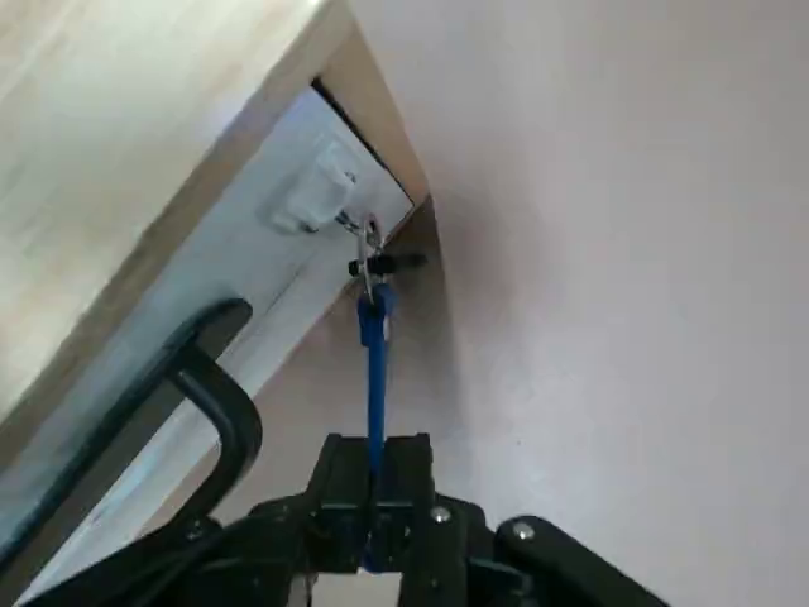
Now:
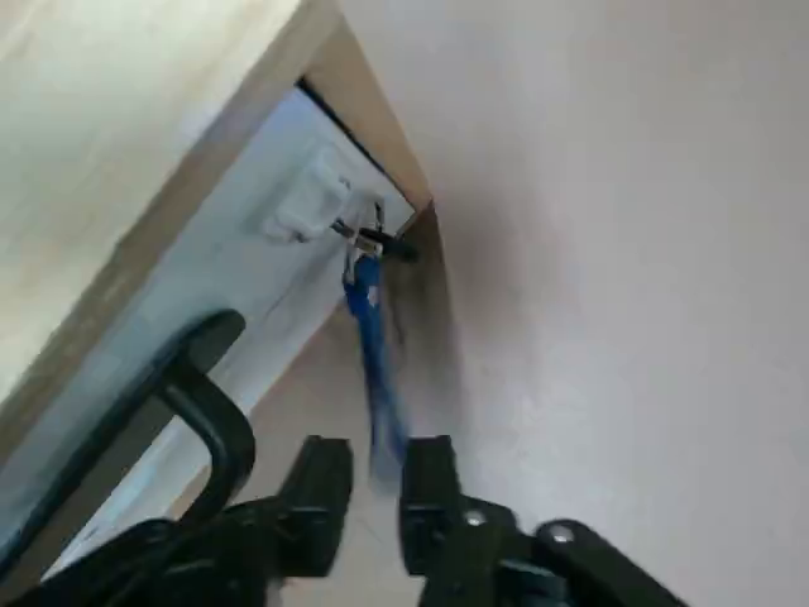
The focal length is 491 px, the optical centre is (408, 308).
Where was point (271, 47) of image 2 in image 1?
[290, 50]
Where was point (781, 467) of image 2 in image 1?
[762, 455]
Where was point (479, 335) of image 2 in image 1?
[474, 327]
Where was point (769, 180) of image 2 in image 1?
[754, 179]
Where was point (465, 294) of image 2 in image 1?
[460, 287]
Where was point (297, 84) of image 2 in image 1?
[312, 84]
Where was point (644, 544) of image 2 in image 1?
[630, 530]
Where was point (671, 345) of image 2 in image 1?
[659, 338]
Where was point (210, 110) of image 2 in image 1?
[233, 108]
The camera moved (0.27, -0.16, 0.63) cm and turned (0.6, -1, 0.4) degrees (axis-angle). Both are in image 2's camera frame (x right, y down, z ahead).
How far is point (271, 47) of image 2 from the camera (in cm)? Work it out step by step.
Same point in image 1: (290, 50)
Lens distortion: small
Corrected for the turn = (290, 50) rotated by (-0.6, 1, -0.4) degrees = (298, 58)
Disparity in x = 298 - 271 = 27 px
Pixels from centre = 298 - 408 = -110 px
Depth = (focal length × move right - pixels from centre × move ahead) / disparity = (491 × 0.27 - (-110) × 0.63) / 27 = (132.57 - (-69.3)) / 27 = 201.87 / 27 = 7.5 cm
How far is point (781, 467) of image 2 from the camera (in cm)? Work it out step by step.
Same point in image 1: (762, 455)
Lens distortion: small
Corrected for the turn = (762, 455) rotated by (-0.6, 1, -0.4) degrees = (777, 460)
Disparity in y = 460 - 467 = -7 px, too small to triangulate
Depth ≈ 25.9 cm
